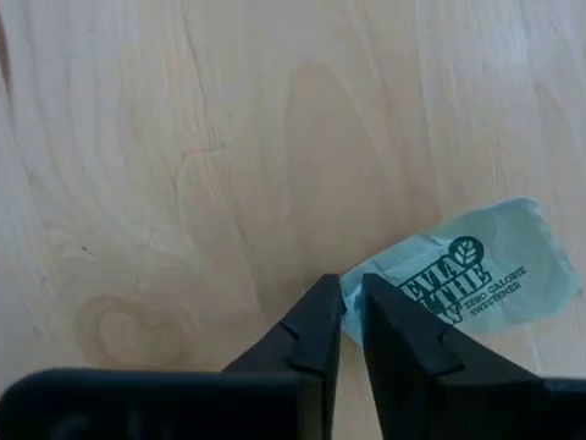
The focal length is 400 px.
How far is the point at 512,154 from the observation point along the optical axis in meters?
0.11

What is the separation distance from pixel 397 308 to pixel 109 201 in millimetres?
69

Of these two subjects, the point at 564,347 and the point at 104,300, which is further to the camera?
the point at 564,347

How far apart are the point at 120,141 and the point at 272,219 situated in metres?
0.04

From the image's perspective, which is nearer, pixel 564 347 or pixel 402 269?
pixel 402 269

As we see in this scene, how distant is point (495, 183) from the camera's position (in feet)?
0.36

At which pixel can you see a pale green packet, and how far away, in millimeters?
[480, 271], 94 millimeters

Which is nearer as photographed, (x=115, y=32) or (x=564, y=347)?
(x=115, y=32)

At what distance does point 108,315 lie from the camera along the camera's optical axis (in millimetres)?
94

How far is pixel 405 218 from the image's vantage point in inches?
4.12

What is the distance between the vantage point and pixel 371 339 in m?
0.09

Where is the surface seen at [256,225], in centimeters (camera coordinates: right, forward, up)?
(-0.9, 9.8, -0.1)

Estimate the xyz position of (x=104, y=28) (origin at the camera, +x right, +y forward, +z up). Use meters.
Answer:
(-0.042, 0.089, 0.043)

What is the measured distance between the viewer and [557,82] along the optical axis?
10.9 centimetres

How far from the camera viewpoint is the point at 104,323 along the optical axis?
9.4cm

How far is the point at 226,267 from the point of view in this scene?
98mm

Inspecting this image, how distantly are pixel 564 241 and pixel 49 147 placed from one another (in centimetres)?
13.9

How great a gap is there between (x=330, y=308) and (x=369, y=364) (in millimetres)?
20
